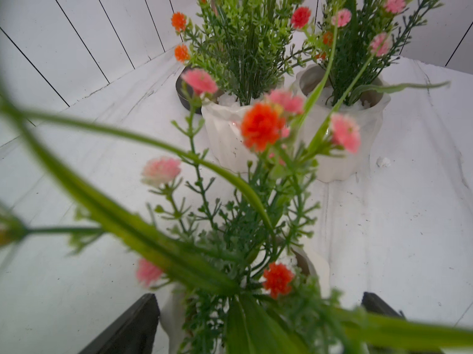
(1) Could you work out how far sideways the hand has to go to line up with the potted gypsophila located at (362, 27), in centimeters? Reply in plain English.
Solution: I need to move sideways to line up with the potted gypsophila located at (362, 27), and the move is 7.2 cm to the right.
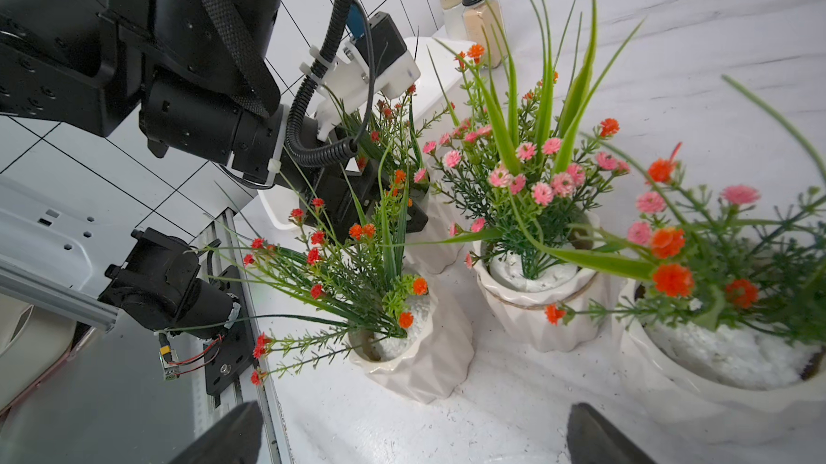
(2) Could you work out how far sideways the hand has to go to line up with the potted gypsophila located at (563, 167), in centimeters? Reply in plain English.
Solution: I need to move sideways to line up with the potted gypsophila located at (563, 167), and the move is 7.0 cm to the right.
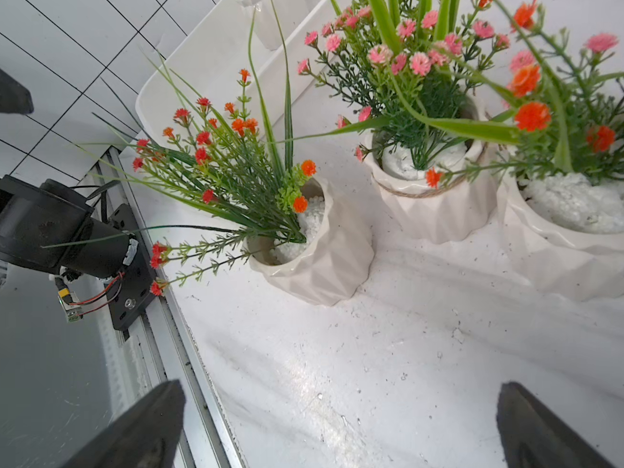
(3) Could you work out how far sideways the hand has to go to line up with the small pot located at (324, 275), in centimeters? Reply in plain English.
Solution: I need to move sideways to line up with the small pot located at (324, 275), and the move is 1.2 cm to the left.
